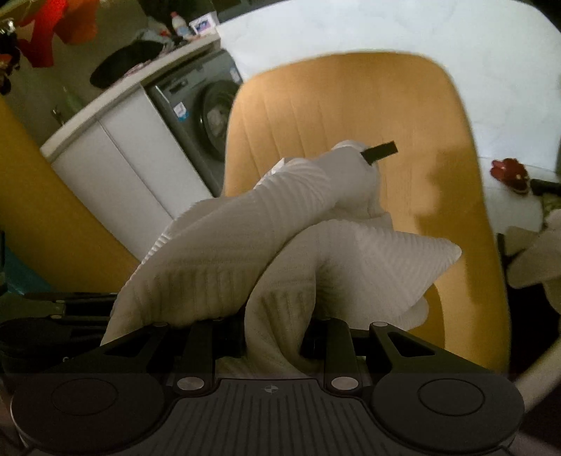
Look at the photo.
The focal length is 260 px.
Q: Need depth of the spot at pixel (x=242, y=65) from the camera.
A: 1186 mm
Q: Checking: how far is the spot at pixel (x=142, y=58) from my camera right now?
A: 1045 mm
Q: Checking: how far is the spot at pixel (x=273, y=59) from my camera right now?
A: 1107 mm
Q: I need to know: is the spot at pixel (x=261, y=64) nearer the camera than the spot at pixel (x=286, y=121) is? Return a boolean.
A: false
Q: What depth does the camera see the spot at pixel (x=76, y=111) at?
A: 919 mm
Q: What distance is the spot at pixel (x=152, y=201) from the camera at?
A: 1043 mm
